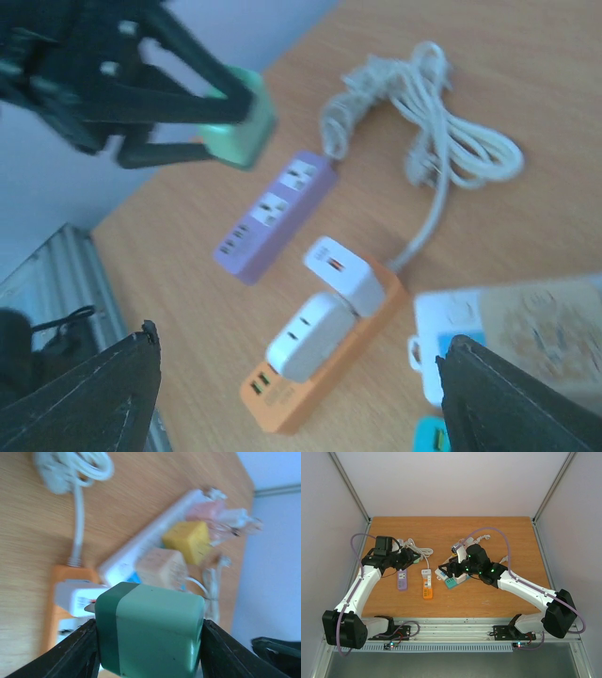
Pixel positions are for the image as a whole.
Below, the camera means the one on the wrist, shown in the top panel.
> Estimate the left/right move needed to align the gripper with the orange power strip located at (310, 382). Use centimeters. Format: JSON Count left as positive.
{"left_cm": -0.8}
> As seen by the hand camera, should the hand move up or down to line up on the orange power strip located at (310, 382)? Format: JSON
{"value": "down"}
